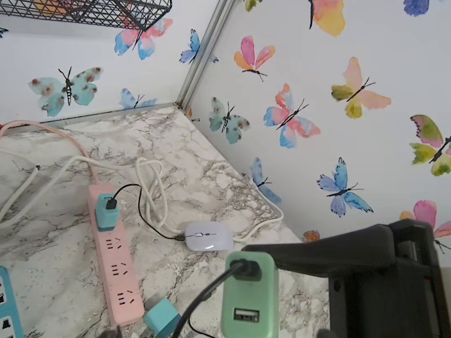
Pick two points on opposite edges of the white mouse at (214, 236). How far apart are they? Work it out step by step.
Physical size ≈ 10.4 cm
Opposite edges: (184, 236), (233, 236)
Apparent size = 233 - 184 = 49 px
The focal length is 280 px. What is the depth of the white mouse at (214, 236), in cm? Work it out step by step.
Depth = focal length × physical size / apparent size = 280 × 10.4 / 49 = 59.4 cm
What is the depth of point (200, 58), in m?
0.820
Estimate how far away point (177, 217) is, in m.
0.588
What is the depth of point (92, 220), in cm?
47.1
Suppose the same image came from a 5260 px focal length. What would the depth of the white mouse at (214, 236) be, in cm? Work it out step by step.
Depth = focal length × physical size / apparent size = 5260 × 10.4 / 49 = 1116.4 cm
